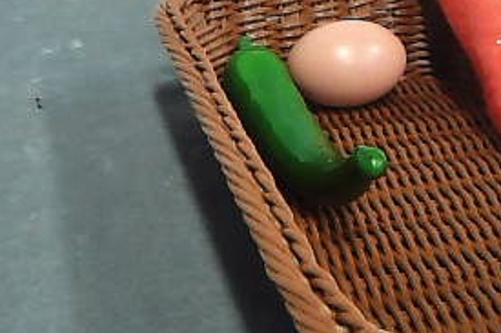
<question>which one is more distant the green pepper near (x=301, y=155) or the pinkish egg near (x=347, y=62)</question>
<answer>pinkish egg</answer>
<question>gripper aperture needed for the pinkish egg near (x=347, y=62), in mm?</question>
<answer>58</answer>
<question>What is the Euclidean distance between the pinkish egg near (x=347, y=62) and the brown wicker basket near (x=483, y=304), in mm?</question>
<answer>150</answer>
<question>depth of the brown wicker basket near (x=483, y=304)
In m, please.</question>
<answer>0.302</answer>
